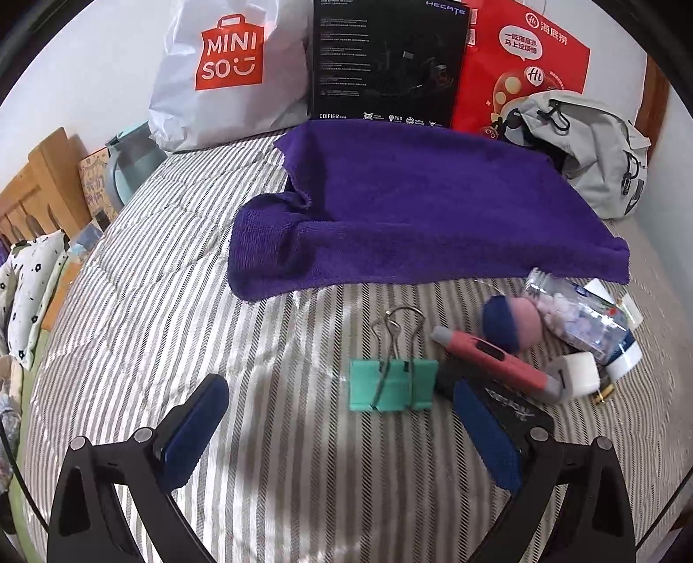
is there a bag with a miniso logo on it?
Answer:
yes, there's a bag with a red miniso logo at the back.
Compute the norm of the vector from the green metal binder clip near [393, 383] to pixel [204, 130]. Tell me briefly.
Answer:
Just about 0.376 m.
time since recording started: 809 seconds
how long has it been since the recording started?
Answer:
809 seconds
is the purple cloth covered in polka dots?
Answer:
no, it's plain
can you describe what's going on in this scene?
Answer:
a two-fingered gripper with blue pads is facing a striped surface with a bunch of small items on it, like a clip, a red and grey tool and a clear jar. a purple cloth is spread out behind them. at the back there are some bags and a black box against a pale wall.
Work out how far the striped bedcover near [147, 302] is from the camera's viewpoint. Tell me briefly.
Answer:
Maybe 0.159 m.
